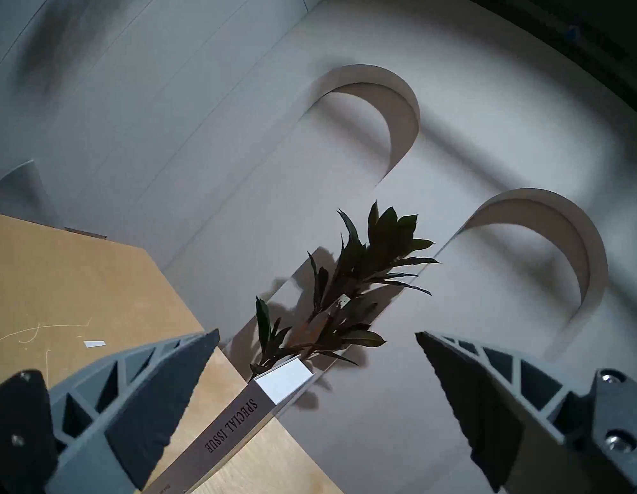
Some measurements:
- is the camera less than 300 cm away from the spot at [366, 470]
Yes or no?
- yes
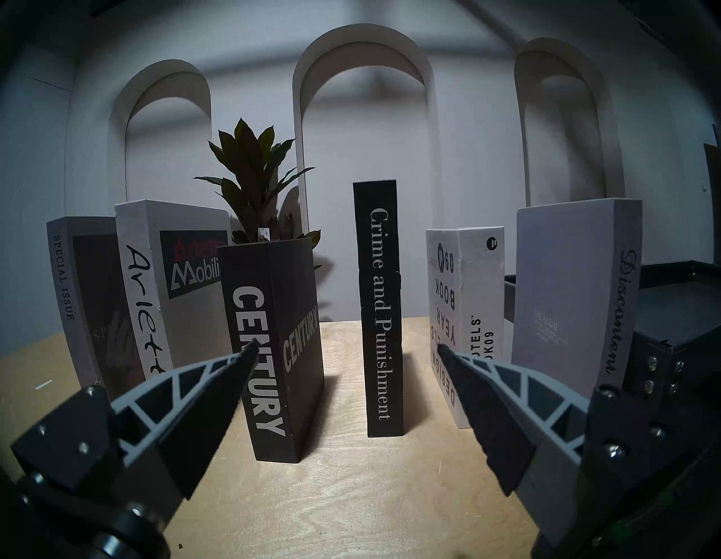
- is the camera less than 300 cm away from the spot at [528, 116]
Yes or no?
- yes
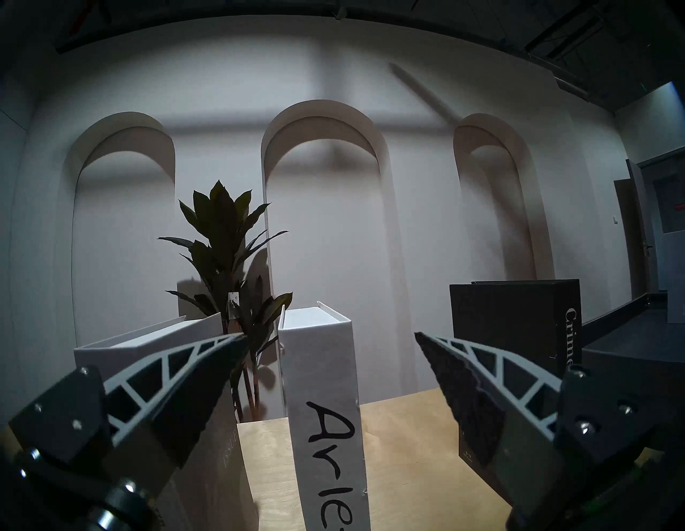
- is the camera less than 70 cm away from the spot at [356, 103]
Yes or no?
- no
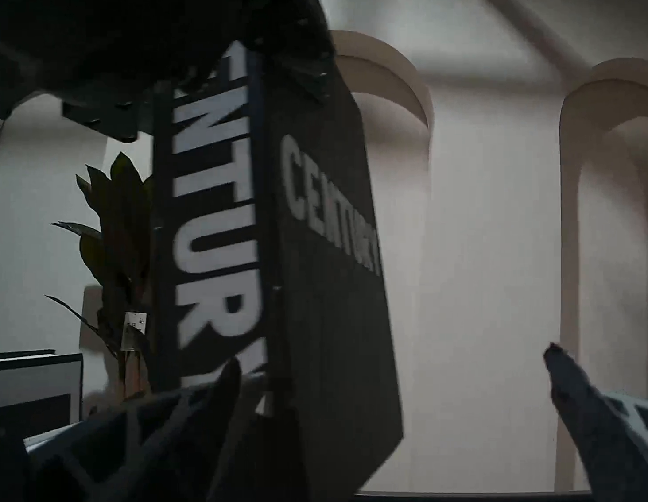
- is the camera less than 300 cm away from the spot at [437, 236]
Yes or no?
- yes
